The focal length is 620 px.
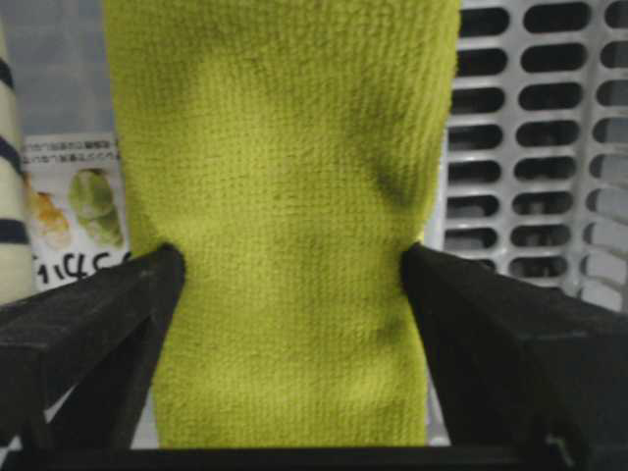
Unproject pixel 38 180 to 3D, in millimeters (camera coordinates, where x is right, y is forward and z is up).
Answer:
(-70, 165, 14)

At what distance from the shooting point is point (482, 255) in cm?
25.1

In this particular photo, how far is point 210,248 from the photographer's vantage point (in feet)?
0.52

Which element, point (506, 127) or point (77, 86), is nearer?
point (77, 86)

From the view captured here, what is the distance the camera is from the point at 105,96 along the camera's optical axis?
0.524ft

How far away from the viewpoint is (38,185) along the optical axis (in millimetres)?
165

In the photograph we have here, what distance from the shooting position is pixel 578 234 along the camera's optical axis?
246 mm

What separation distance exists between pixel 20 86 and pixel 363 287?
0.10m

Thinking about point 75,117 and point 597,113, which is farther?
point 597,113

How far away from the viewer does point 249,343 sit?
16.1 centimetres

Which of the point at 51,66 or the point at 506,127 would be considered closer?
the point at 51,66

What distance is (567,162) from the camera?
24.0 centimetres

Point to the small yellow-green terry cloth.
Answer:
(286, 217)

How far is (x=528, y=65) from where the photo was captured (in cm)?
22.8

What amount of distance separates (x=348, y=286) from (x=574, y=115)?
0.13m

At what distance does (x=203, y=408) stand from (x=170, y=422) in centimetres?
1.0

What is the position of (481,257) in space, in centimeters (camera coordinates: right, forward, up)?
(7.2, 25.2, -1.1)
